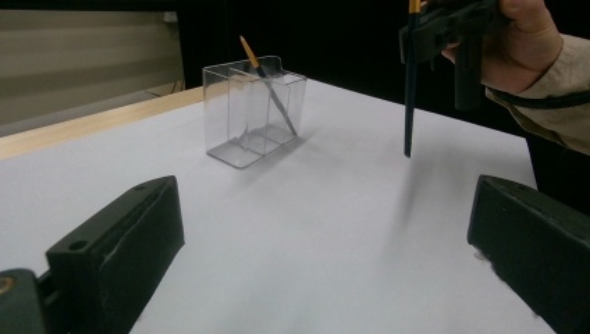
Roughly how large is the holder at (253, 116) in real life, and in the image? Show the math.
Physical size ≈ 12.3 cm
Opposite edges: (255, 63), (255, 162)
Apparent size = 162 - 63 = 99 px
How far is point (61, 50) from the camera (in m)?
1.237
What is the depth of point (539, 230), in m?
0.060
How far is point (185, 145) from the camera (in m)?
0.370
